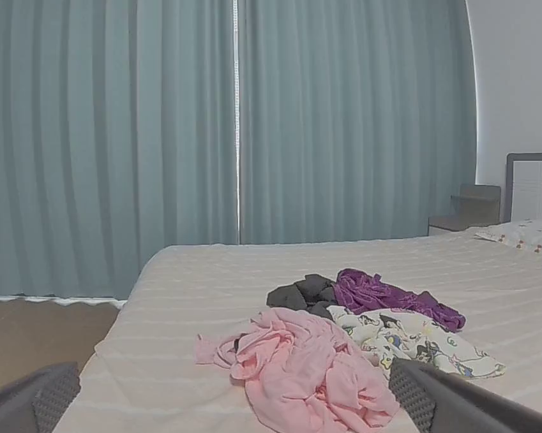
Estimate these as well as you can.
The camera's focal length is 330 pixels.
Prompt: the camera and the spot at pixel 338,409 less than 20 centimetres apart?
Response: No

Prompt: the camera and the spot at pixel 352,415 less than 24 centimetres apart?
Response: No

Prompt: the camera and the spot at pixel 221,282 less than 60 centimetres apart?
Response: No

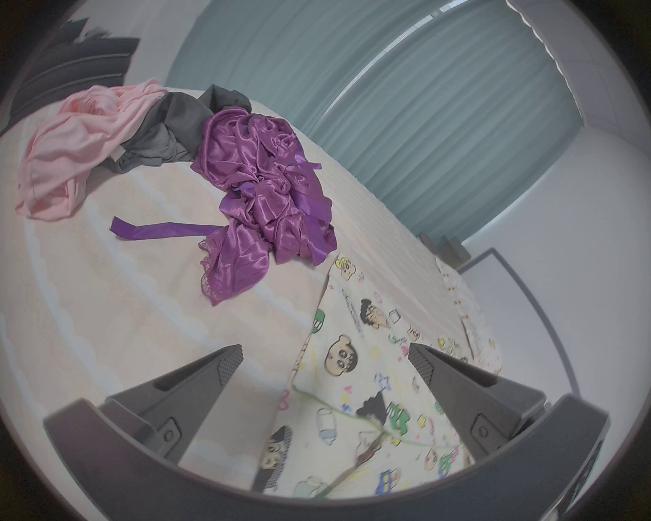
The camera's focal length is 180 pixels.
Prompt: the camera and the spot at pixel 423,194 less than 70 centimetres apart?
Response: No

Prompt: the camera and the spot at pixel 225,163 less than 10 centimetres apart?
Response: No

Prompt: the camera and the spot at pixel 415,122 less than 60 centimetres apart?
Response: No

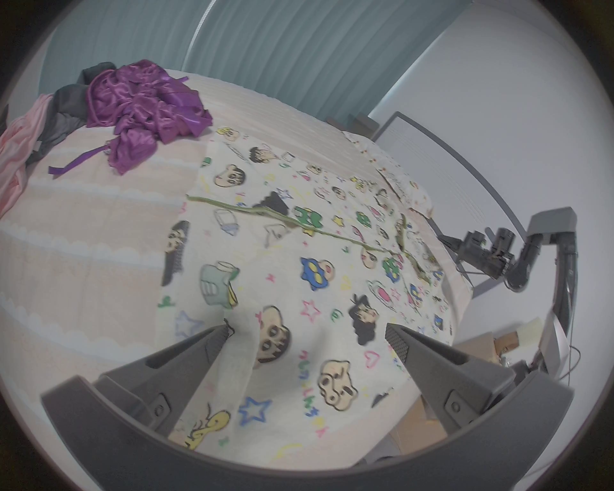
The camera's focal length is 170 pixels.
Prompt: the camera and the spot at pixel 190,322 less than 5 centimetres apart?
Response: No

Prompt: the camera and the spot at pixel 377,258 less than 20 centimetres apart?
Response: No

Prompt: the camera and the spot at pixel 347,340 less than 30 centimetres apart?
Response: Yes

